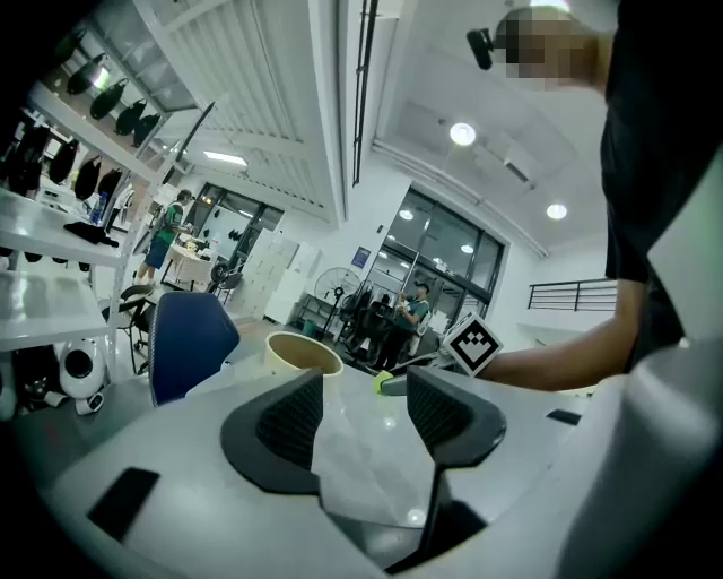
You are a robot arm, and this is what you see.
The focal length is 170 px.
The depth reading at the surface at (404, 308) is two hundred fifty-one centimetres.
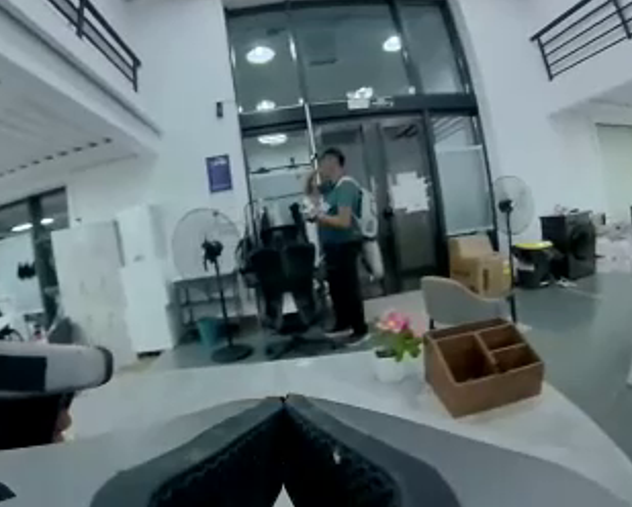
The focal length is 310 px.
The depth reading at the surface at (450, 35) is four hundred twenty-one centimetres.
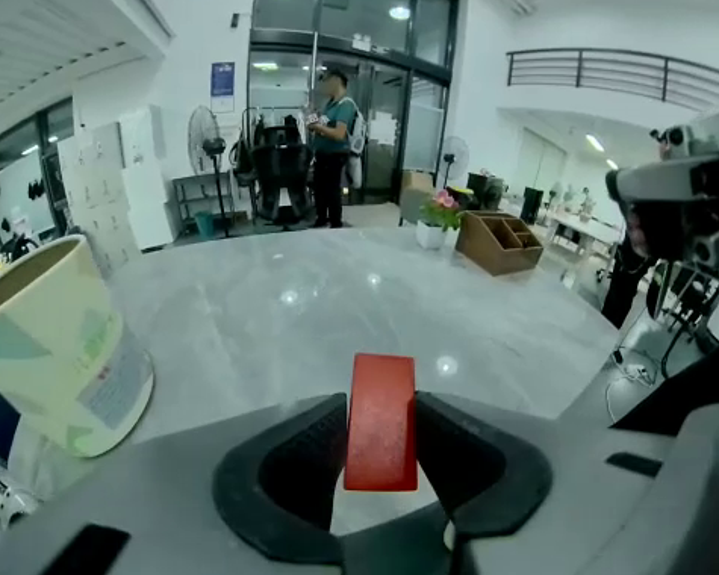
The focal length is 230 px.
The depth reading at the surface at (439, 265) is fifty-four centimetres.
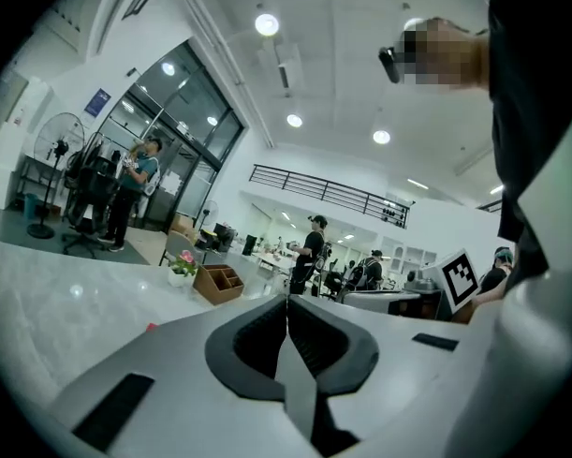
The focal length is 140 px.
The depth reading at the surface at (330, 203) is four hundred seventy-three centimetres.
